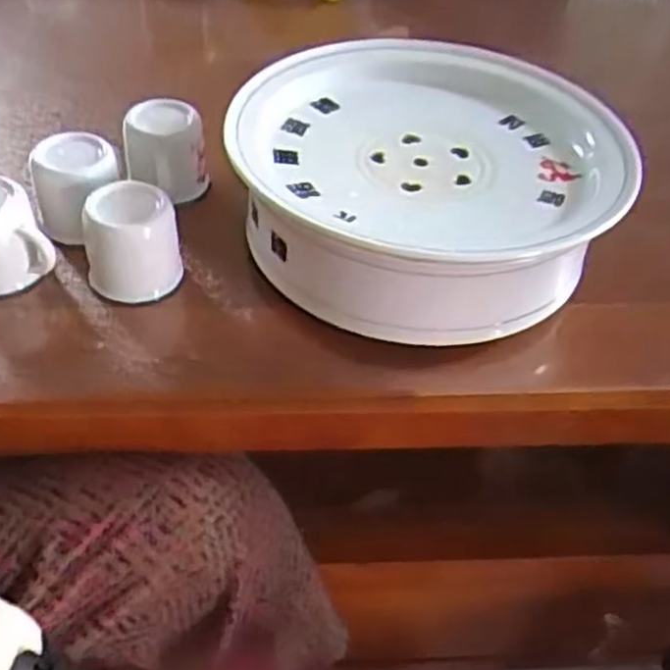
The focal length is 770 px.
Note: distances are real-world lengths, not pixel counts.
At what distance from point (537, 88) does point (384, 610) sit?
1.299ft

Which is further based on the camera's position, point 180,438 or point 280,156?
point 280,156

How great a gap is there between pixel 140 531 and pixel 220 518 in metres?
0.043

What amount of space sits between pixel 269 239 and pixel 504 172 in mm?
146

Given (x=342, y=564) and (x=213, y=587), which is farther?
(x=342, y=564)

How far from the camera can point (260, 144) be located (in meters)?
0.445

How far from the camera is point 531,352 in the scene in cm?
45.1

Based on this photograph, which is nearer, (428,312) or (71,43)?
(428,312)

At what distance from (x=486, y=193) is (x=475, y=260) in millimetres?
82

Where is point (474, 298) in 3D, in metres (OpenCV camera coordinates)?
(0.072, -0.018, 0.400)

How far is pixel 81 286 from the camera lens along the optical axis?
45.0 centimetres

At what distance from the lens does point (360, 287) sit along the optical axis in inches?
15.72

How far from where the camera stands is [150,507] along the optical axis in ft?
1.264

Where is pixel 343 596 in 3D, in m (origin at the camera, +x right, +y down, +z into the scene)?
(0.007, 0.201, 0.579)

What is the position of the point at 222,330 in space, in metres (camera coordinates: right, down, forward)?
(-0.065, -0.003, 0.436)

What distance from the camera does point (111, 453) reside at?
0.402 metres

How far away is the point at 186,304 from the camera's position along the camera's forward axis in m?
0.446

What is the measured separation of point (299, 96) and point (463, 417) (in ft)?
0.747

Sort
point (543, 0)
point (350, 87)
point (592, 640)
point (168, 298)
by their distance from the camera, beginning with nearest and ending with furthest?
point (168, 298), point (350, 87), point (592, 640), point (543, 0)

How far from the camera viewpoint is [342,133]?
47.6 centimetres

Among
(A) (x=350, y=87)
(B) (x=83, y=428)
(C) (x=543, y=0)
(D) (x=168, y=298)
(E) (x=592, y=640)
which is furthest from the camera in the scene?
(C) (x=543, y=0)

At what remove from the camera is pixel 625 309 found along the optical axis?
476 mm

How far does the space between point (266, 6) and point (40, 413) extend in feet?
1.912
